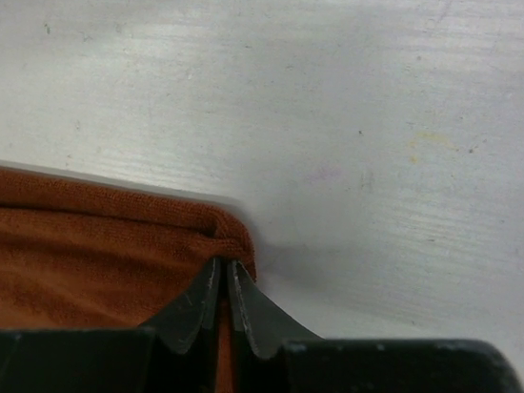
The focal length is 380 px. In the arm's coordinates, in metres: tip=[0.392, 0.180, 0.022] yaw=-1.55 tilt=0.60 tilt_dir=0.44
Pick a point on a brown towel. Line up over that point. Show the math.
Brown towel: at (19, 249)
Going straight down, the gripper lands at: (231, 255)
Offset right in the picture ≈ -0.103 m
Offset up in the picture ≈ -0.005 m
Picture right, in the arm's axes = (cos(yaw), sin(yaw)) = (cos(-1.55), sin(-1.55)) = (0.021, -1.000)
Picture up, in the arm's axes = (-sin(yaw), cos(yaw)) = (1.000, 0.021)
Move = offset right × picture right + offset up × picture up = -0.103 × (0.021, -1.000) + (-0.005) × (1.000, 0.021) = (-0.007, 0.103) m
New position = tip + move = (0.392, 0.180) + (-0.007, 0.103) = (0.385, 0.283) m
Distance to move = √((-0.007)² + 0.103²) = 0.103 m
Lined up already (within 0.02 m)? 0.103 ≥ 0.02, so no
